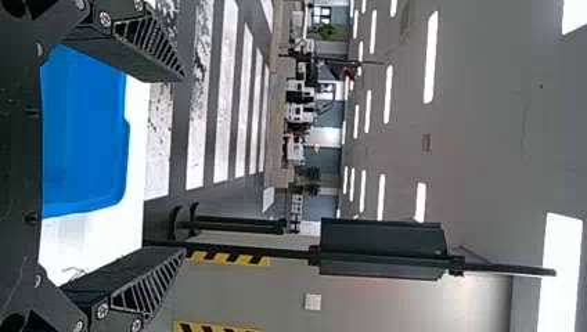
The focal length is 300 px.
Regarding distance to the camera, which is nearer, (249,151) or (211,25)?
(211,25)

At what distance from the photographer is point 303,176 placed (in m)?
13.448

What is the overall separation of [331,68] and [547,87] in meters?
5.195

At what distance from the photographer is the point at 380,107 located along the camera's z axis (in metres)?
7.393

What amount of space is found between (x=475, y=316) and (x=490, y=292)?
0.721 feet

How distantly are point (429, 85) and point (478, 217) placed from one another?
7.215 feet

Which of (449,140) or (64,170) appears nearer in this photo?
(64,170)

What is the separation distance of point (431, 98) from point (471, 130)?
4.216 feet

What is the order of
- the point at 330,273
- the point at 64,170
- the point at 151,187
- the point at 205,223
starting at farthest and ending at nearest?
the point at 205,223, the point at 151,187, the point at 330,273, the point at 64,170

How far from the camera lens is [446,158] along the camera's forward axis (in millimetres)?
3605

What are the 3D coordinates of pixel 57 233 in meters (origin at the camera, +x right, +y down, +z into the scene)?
(-0.325, 0.094, 0.407)

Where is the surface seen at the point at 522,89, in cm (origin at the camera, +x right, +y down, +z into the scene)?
(180.5, -59.9, 234.1)

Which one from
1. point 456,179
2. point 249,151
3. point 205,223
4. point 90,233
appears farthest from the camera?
point 249,151

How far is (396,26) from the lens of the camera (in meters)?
6.352

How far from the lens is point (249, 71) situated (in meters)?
4.685

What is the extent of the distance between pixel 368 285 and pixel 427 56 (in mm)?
3646

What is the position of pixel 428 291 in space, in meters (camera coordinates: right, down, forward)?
(1.056, 0.994, 2.335)

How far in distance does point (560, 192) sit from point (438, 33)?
3.012 m

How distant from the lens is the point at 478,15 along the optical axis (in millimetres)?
3102

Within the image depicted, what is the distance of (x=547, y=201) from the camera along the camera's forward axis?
2.005m

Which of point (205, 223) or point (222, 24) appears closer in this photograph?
point (205, 223)

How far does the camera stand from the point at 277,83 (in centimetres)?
712.9

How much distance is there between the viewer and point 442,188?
12.001 ft
